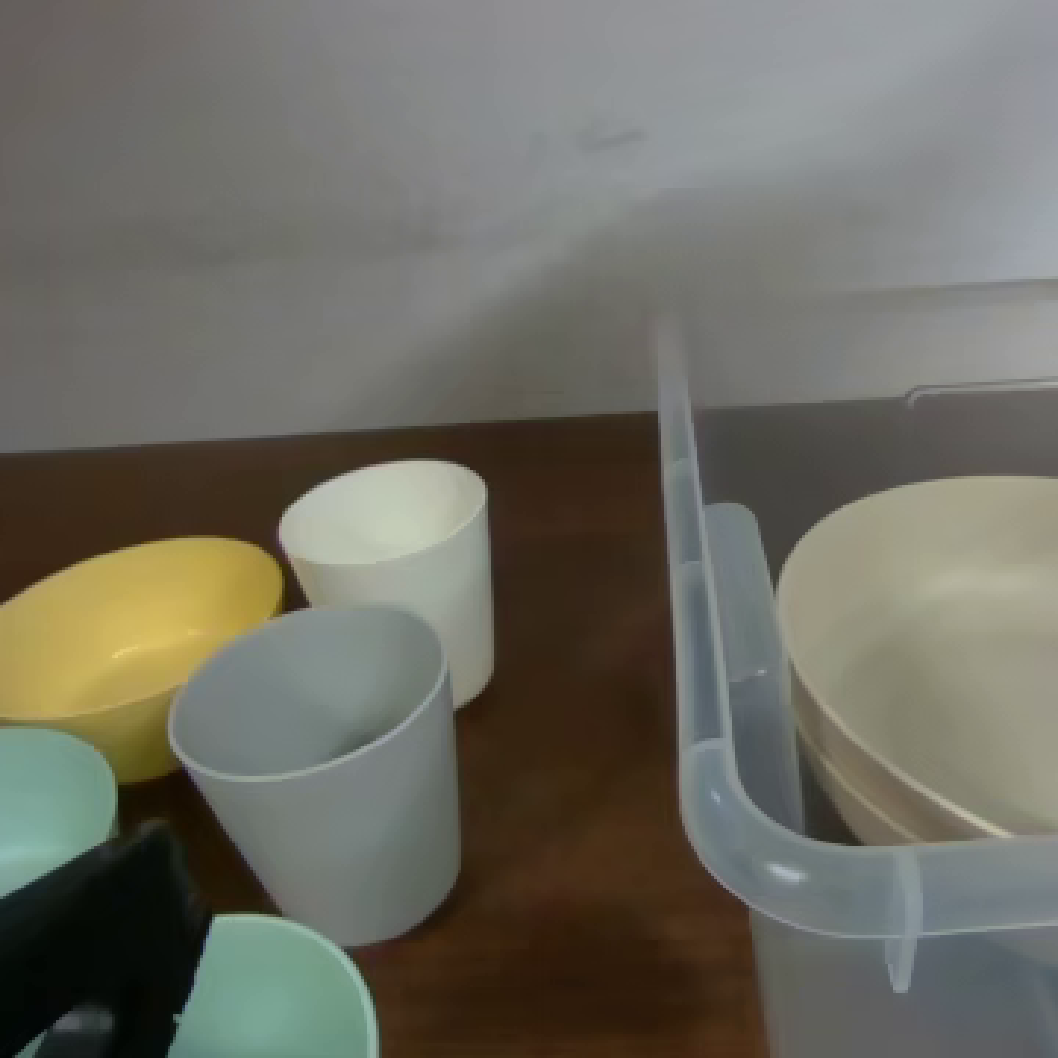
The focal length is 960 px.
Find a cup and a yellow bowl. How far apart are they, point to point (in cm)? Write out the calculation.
Cup: pixel (310, 718), depth ≈ 29.9 cm
Yellow bowl: pixel (74, 662), depth ≈ 39.7 cm
Offset in the image plane ≈ 13.6 cm
Depth offset = 39.7 - 29.9 = 9.8 cm
Distance = √(offset in the image plane² + depth offset²) = √(13.6² + 9.8²) = 16.8 cm
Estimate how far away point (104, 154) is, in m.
0.569
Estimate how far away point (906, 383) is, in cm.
38.0
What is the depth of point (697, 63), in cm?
52.9
